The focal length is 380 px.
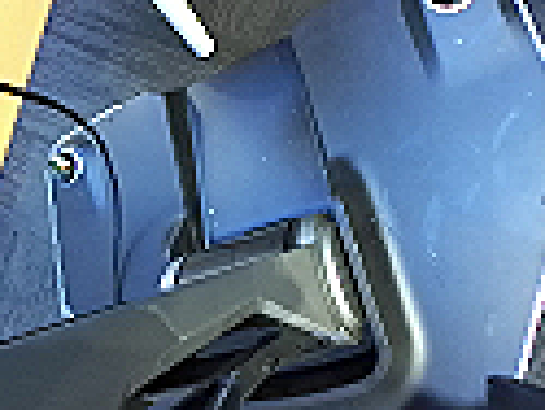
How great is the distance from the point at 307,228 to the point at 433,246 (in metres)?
0.130

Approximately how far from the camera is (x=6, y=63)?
0.976 m

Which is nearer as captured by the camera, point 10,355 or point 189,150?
point 10,355

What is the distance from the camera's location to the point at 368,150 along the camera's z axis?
0.399 m

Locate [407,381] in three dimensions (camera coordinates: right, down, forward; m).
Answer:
(0.131, 0.171, 0.358)

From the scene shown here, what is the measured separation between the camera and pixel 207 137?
532 millimetres

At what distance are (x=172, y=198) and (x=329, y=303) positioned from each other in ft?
0.884

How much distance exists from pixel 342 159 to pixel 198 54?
51.7cm

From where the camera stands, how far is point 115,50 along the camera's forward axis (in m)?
0.889

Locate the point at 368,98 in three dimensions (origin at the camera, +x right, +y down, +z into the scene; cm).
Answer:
(10.4, -11.6, 40.6)

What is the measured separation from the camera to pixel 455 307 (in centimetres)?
35.1

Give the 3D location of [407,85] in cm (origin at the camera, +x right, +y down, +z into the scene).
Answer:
(14.2, -12.6, 39.1)

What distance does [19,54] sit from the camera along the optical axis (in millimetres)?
981

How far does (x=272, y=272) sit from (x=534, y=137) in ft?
0.909

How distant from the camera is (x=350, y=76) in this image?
41.7 centimetres

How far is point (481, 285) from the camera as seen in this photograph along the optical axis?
344mm

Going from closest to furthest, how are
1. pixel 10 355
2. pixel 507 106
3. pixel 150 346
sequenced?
pixel 10 355 < pixel 150 346 < pixel 507 106

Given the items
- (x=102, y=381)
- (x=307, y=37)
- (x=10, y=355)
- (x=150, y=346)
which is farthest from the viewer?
(x=307, y=37)

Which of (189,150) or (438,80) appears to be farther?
(189,150)

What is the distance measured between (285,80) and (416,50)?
17.1cm

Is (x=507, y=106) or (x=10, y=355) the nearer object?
(x=10, y=355)

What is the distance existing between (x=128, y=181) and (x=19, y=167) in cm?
65.0

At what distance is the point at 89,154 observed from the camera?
559 millimetres
